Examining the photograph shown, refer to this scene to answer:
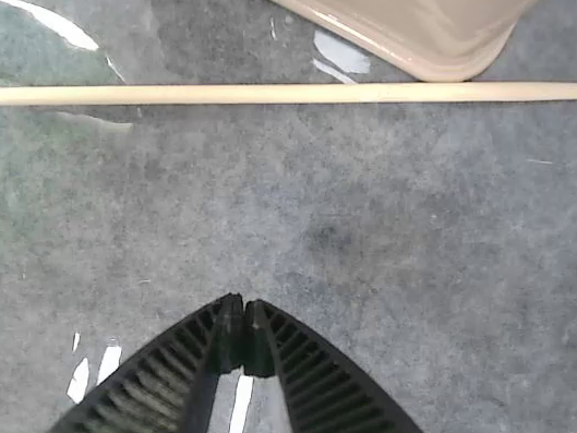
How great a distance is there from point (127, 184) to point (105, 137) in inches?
0.69

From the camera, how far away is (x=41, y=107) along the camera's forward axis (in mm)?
167

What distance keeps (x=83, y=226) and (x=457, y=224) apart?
12.3cm

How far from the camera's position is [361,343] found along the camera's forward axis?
0.160 m

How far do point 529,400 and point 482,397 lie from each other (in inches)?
0.56

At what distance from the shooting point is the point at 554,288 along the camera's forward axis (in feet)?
0.517

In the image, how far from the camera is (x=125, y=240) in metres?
0.165

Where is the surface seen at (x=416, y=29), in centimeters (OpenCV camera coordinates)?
(3.9, -5.7, 15.5)

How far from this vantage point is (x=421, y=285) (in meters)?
0.160

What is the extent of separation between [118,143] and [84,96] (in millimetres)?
19

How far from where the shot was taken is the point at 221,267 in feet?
0.534

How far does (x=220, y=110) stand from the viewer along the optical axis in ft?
0.535

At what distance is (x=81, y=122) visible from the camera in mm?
166

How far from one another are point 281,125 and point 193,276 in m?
0.058

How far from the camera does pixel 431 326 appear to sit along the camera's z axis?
159mm

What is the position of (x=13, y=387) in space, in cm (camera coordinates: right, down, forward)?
(-9.5, 5.9, 16.6)

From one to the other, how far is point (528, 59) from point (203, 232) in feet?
0.379

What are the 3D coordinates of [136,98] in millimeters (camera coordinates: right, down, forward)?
(-50, -39, 164)
